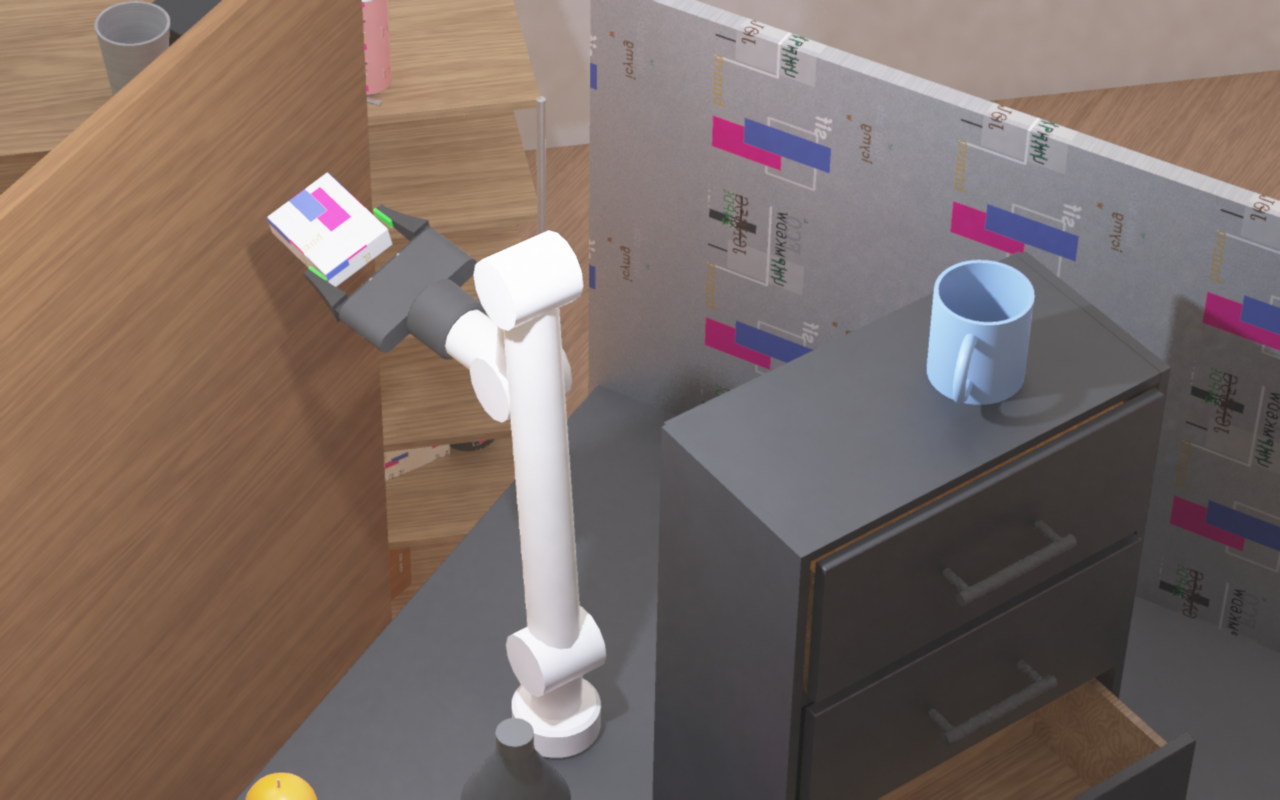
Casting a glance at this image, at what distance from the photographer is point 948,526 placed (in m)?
2.670

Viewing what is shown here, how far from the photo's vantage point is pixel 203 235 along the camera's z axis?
3.230 metres

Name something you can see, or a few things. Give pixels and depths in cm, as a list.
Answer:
- mug (980, 332): 267.3 cm

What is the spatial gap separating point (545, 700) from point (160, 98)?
63.4 cm

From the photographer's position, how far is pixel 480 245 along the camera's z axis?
4156 mm

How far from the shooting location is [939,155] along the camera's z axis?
10.034 ft

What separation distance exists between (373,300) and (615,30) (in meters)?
0.351

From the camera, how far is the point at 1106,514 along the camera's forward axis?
280.4cm

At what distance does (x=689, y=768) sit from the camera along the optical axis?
9.526 feet

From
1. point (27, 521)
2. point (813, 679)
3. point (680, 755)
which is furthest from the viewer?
point (27, 521)

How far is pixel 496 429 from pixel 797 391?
1.457 m

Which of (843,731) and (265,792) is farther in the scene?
(265,792)

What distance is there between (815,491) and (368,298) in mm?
568

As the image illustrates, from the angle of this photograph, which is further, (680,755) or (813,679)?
(680,755)

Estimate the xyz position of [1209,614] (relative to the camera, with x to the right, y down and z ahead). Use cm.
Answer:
(53.0, 20.0, 322.6)

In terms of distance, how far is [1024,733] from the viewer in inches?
122.25

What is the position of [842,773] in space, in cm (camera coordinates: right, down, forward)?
(16.3, 30.0, 278.4)

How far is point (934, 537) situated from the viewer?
2667mm
